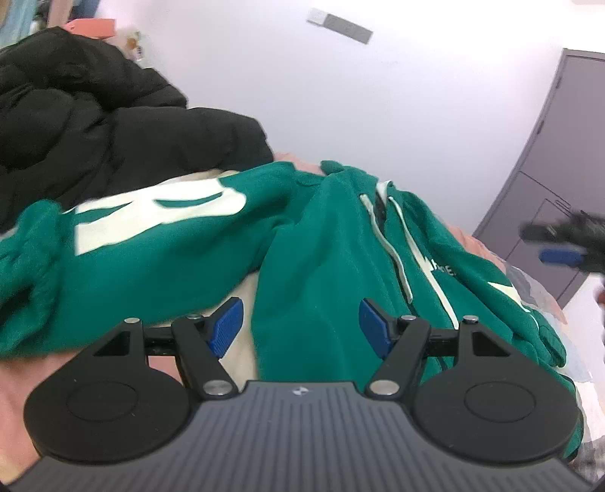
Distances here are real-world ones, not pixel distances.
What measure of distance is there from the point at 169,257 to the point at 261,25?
152.8 centimetres

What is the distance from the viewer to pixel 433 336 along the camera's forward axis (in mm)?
96

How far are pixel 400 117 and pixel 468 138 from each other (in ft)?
1.554

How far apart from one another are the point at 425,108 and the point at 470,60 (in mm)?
452

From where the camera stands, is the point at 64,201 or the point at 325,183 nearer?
the point at 64,201

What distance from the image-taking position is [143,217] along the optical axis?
0.840 ft

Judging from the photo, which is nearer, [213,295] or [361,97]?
[213,295]

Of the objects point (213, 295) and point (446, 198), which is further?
point (446, 198)

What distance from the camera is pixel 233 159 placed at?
0.492m

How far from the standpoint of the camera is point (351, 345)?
24.2 centimetres

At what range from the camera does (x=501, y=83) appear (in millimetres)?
1264

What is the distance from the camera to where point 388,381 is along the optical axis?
0.063 metres

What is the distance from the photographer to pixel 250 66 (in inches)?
52.23

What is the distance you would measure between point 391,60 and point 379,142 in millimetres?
491

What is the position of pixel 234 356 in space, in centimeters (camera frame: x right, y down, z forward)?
(-6.0, 9.7, 21.9)

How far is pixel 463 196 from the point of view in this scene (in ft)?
5.471

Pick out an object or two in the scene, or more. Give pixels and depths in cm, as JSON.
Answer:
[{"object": "ridged grey housing", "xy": [303, 435], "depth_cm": 4.6}]

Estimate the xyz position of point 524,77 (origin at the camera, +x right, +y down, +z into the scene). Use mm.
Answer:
(1425, -1066, 1208)
